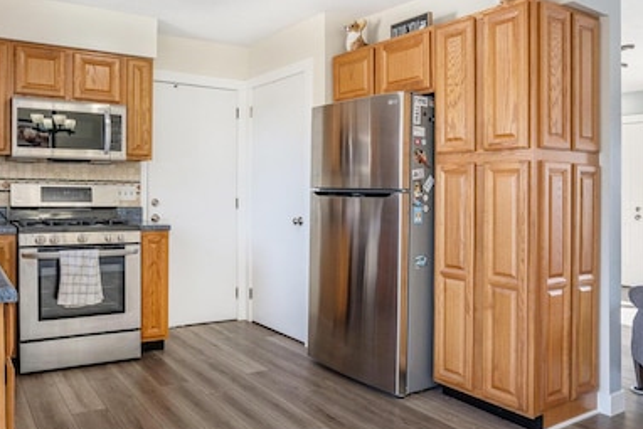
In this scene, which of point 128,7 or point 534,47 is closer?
point 534,47

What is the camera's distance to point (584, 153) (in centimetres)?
307

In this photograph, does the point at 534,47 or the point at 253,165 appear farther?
the point at 253,165

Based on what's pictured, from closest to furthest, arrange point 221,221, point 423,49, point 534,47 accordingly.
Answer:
point 534,47 → point 423,49 → point 221,221

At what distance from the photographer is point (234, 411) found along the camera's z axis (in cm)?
291

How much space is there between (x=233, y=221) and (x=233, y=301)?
2.32ft

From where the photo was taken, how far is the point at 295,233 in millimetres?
4266

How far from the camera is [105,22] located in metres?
3.78

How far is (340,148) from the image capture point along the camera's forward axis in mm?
3496

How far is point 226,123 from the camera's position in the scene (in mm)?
4716

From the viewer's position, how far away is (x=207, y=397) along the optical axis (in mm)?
3064

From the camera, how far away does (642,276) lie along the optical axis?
7098 millimetres

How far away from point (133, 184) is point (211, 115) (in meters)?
0.91

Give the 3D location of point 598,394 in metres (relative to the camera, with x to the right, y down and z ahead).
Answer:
(1.47, 0.97, 3.20)

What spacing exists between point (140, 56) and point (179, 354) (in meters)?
2.20

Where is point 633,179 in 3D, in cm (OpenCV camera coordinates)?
(373, -44, 711)

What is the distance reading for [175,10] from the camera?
380 cm

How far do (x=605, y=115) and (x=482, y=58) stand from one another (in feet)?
2.45

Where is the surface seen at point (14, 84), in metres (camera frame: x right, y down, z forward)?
(-2.08, -0.88, 3.47)

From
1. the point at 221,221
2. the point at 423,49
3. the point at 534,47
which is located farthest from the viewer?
the point at 221,221

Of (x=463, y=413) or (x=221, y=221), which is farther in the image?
(x=221, y=221)

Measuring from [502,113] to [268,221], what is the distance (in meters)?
2.22

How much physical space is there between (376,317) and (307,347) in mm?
876
